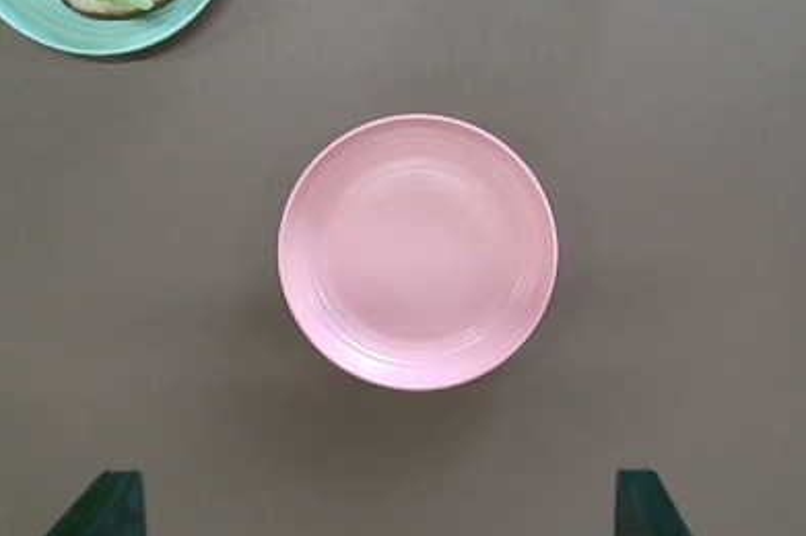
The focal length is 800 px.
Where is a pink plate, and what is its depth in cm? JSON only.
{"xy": [419, 254], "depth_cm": 58.9}
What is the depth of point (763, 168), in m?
0.587
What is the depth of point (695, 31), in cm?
57.8
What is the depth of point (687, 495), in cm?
60.8
